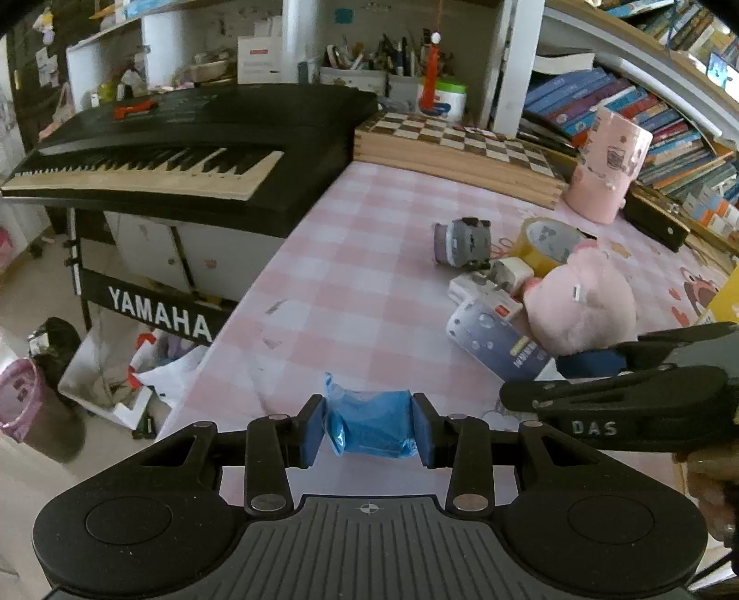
[request] Range to the table at (x=350, y=285)? Report lengths in cm.
[reply] about 27.3 centimeters
[request] Length of the straight line joining the pink cup at (x=608, y=178) and the spot at (x=279, y=428)? Report lengths in cm.
[reply] about 48.9 centimeters
[request] From where this photo was taken, how far away is the wooden chessboard at (x=462, y=143)? Report lengths in cm.
[reply] about 41.1 centimeters
[request] Distance from camera: which is greater, the tape roll at (x=548, y=242) or the spot at (x=146, y=397)?
[reply] the spot at (x=146, y=397)
[request] Hey, which is nearer the camera, the pink cup at (x=608, y=178) or the spot at (x=279, y=428)?
[reply] the spot at (x=279, y=428)
